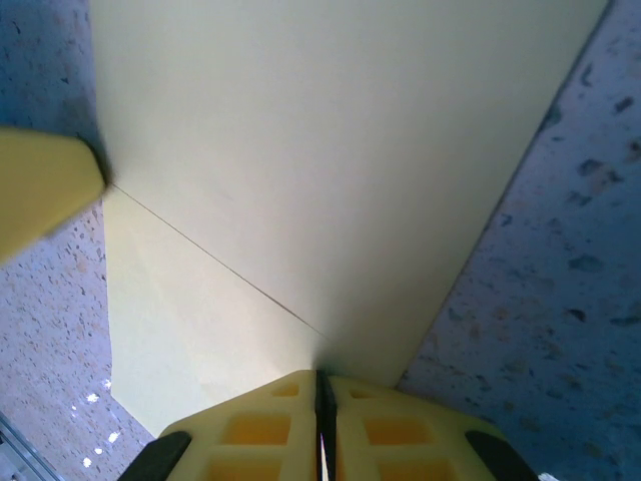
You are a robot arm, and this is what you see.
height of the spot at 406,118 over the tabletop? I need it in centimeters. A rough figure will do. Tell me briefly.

Its height is 0 cm.

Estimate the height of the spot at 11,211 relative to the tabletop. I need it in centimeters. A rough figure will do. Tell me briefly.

It's 3 cm up.

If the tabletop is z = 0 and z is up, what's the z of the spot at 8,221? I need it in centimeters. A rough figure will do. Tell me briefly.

Its height is 3 cm.

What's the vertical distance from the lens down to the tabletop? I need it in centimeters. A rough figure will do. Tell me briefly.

The camera is at 6 cm.

